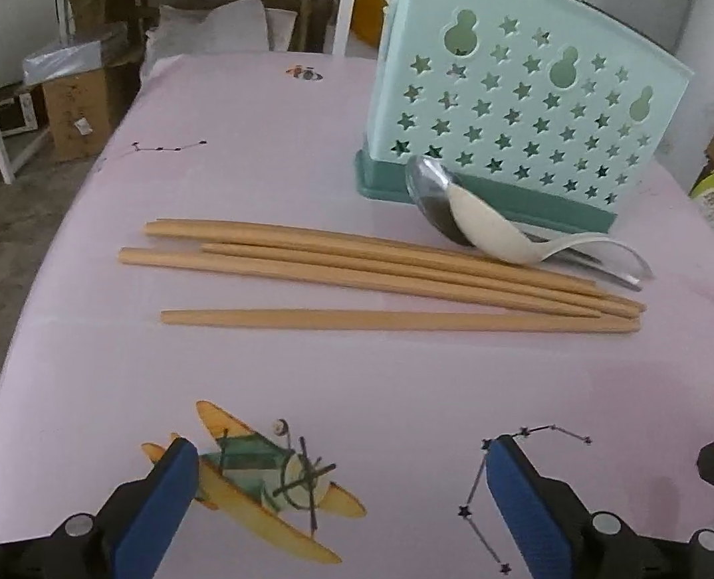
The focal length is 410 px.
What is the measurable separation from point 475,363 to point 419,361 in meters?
0.025

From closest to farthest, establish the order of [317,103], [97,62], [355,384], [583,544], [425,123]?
[583,544] → [355,384] → [425,123] → [317,103] → [97,62]

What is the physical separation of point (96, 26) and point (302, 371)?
1.809 meters

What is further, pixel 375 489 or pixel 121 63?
pixel 121 63

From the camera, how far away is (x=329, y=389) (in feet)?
0.464

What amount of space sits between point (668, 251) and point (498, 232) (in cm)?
22.3

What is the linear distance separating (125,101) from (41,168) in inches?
14.69

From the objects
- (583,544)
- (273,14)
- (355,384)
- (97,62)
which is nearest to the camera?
(583,544)

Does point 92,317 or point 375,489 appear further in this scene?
point 92,317

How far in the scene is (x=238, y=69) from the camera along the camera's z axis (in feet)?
1.289

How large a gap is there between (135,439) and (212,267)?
0.272ft

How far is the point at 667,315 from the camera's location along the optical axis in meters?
0.214

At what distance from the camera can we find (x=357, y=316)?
166 mm

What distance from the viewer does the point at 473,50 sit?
0.554ft

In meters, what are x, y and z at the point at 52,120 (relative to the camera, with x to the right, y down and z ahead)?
(-0.968, -0.586, 0.966)

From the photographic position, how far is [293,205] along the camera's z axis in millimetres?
215

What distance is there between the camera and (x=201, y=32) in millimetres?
1125

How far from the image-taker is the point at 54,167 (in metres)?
1.051

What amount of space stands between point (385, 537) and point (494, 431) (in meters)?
0.059

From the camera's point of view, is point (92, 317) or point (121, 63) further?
point (121, 63)

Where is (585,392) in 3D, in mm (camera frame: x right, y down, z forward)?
(104, 43, 160)

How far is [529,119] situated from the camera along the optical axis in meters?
0.195

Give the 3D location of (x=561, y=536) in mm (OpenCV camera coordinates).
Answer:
(41, 47, 63)
